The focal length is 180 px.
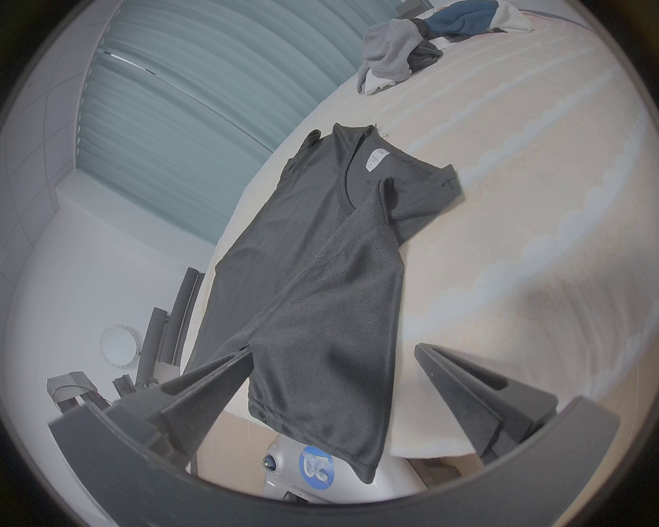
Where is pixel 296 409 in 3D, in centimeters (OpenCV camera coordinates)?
(-2.6, 11.4, 11.4)

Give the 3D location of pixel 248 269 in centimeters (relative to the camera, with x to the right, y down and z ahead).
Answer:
(-14.8, 1.0, 30.9)

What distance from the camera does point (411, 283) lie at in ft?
0.34

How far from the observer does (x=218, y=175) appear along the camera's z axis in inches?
60.09

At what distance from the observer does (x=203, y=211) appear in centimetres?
188.5

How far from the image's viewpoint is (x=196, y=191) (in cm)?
164.9

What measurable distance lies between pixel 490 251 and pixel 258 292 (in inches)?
10.15

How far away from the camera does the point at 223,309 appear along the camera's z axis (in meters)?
0.33

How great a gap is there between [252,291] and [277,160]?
71.3cm

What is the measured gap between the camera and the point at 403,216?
12.3cm

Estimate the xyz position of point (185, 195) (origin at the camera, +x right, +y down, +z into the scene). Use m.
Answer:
(-1.683, -0.800, 1.646)

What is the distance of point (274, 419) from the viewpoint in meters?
0.12

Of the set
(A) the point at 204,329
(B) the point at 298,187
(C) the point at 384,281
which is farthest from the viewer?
(A) the point at 204,329

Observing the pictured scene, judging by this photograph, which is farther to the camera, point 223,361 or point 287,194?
point 287,194

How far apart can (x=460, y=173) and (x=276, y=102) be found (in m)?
1.60

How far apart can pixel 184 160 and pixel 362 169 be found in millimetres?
2096

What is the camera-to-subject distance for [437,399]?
0.214 feet

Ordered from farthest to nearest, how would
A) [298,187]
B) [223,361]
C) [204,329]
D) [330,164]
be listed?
[204,329] > [298,187] > [330,164] > [223,361]

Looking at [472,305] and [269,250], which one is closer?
[472,305]

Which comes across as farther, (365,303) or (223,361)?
(365,303)

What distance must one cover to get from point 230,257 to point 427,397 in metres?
0.53

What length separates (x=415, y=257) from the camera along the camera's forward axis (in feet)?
0.36

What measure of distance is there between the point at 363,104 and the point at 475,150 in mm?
339
